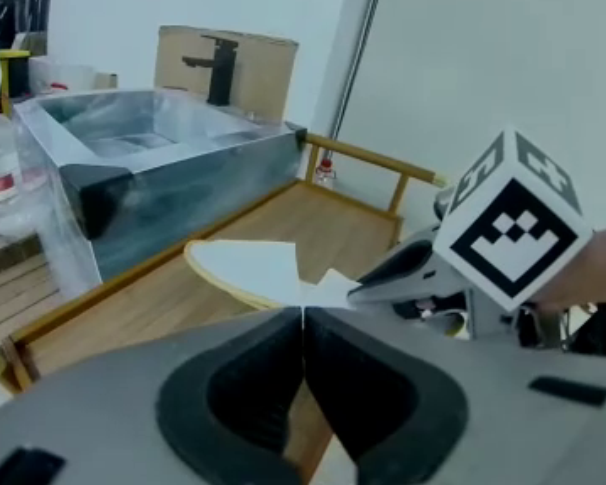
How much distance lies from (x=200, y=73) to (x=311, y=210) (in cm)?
60.1

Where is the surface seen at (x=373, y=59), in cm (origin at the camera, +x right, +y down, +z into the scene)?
(21.6, -52.2, 60.0)

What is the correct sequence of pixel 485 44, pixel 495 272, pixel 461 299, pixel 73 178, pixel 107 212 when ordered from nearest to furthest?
pixel 495 272, pixel 461 299, pixel 73 178, pixel 107 212, pixel 485 44

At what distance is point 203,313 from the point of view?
0.307 m

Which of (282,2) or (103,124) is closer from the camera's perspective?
(282,2)

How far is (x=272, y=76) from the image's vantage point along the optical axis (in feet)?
1.887

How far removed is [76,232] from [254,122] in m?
0.412

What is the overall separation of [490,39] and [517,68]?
11.1 cm

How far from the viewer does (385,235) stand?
547mm

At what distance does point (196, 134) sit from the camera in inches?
23.23

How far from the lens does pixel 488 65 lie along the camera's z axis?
1.610ft

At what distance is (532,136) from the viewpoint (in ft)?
1.765

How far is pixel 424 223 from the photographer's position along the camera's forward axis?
80.2 centimetres

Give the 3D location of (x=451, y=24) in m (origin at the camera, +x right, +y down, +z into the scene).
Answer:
(0.424, -0.568, 0.469)

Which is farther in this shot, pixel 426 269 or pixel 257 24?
pixel 257 24

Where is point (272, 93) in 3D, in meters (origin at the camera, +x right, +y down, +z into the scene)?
(-0.083, -0.397, 0.600)

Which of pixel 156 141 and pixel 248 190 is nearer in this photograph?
pixel 248 190

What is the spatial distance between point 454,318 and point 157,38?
1168mm

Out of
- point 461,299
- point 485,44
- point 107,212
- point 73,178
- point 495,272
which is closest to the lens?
point 495,272

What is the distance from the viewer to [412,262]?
0.236 metres

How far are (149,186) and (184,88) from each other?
656 millimetres

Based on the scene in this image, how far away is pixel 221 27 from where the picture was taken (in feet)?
1.859

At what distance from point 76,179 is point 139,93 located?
559 millimetres
